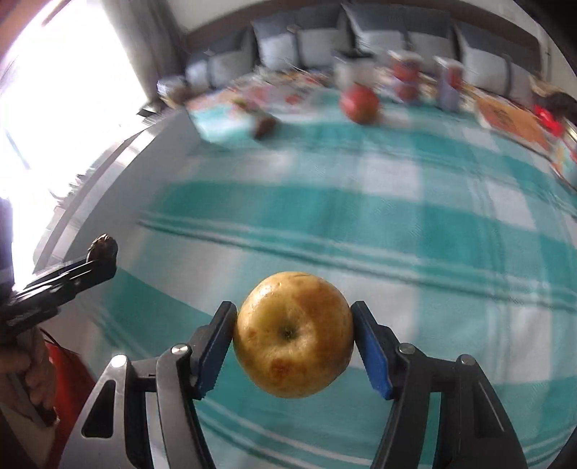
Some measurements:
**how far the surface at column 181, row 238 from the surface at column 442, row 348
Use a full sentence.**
The surface at column 181, row 238 and the surface at column 442, row 348 sit about 30.2 cm from each other.

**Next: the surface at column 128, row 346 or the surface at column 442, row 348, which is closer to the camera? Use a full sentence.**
In this photo, of the surface at column 128, row 346 and the surface at column 442, row 348, the one closer to the camera is the surface at column 442, row 348.

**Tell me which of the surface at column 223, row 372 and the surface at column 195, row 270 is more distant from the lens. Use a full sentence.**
When the surface at column 223, row 372 and the surface at column 195, row 270 are compared by camera distance, the farther is the surface at column 195, row 270.

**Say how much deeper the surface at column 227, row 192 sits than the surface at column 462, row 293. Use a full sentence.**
Seen from the camera, the surface at column 227, row 192 lies further off than the surface at column 462, row 293 by about 14.2 cm.

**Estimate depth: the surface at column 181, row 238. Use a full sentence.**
The surface at column 181, row 238 has a depth from the camera of 26.0 cm.

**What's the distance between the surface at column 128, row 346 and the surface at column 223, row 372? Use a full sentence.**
The distance separating the surface at column 128, row 346 and the surface at column 223, row 372 is roughly 13.8 cm.

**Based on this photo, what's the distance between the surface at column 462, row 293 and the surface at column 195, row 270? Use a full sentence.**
The surface at column 462, row 293 and the surface at column 195, row 270 are 26.3 cm apart.

